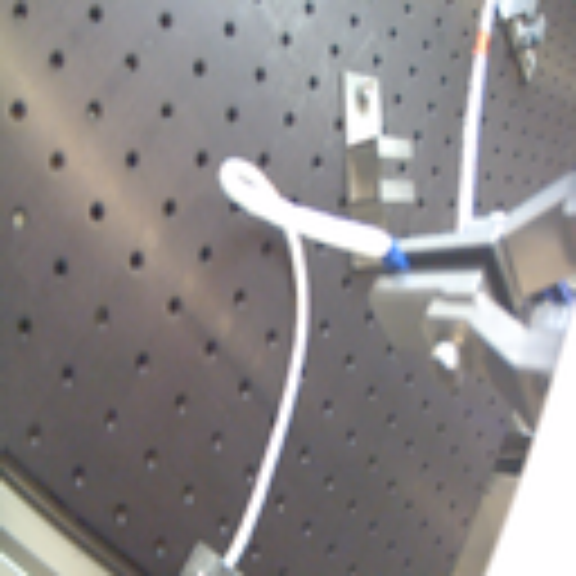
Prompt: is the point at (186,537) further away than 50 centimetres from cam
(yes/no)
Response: No

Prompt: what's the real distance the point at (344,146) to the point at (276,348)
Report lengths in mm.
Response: 97 millimetres

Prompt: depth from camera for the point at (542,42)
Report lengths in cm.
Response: 42.3 centimetres

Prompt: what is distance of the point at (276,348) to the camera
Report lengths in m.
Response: 0.246 metres

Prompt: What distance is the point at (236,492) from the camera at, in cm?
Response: 23.3 centimetres

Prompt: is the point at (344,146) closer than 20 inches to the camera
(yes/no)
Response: Yes

